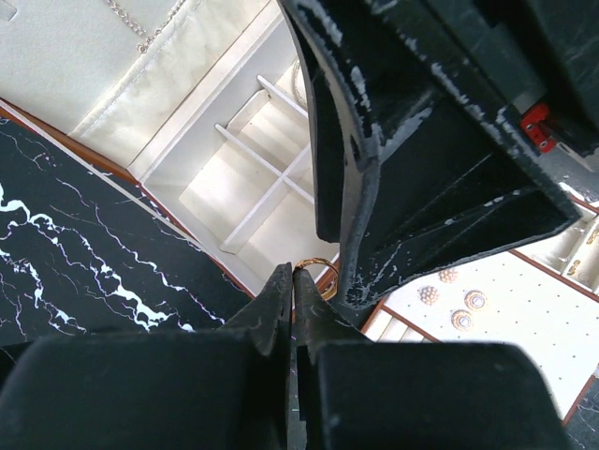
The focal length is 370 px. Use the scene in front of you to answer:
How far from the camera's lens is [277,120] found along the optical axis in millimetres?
350

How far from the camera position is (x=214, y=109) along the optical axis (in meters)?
0.31

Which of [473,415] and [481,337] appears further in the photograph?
[481,337]

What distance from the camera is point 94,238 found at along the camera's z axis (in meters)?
0.38

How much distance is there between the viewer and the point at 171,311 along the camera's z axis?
1.145 ft

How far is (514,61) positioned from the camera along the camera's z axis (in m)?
0.06

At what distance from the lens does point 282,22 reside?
300 millimetres

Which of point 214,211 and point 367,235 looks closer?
point 367,235

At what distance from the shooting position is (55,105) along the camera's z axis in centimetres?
24.7

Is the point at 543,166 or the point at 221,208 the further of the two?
the point at 221,208

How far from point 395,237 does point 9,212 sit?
0.45 metres

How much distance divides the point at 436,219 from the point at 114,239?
350 mm

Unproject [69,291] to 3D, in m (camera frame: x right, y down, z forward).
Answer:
(-0.238, 0.064, 0.372)

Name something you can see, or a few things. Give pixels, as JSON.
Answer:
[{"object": "fine chain", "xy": [140, 28]}, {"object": "small gold ring", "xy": [321, 265]}]

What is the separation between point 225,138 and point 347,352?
343mm

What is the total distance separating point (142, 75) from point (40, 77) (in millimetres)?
65

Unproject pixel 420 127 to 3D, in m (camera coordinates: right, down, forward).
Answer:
(0.028, -0.023, 0.085)

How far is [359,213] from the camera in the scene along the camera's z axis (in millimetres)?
96
